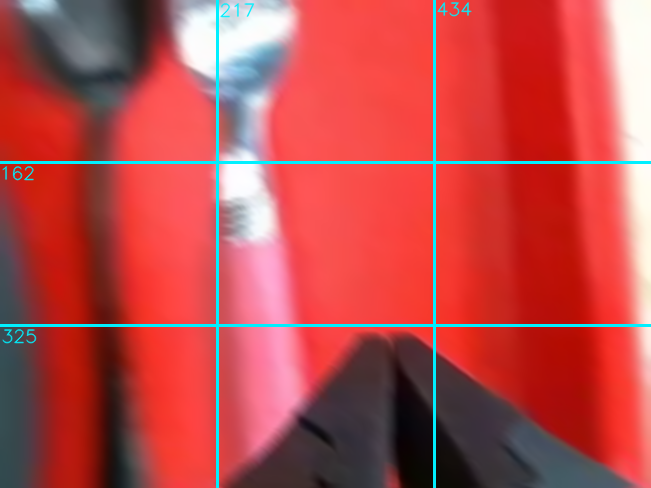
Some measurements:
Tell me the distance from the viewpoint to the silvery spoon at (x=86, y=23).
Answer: approx. 15.8cm
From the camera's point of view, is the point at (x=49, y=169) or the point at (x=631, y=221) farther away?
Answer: the point at (x=49, y=169)
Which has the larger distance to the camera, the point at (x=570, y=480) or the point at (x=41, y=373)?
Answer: the point at (x=41, y=373)
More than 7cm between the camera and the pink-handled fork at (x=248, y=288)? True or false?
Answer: true
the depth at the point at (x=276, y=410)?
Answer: approx. 15.7cm
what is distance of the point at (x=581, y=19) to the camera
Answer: approx. 13.9cm
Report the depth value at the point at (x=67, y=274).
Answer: approx. 17.2cm
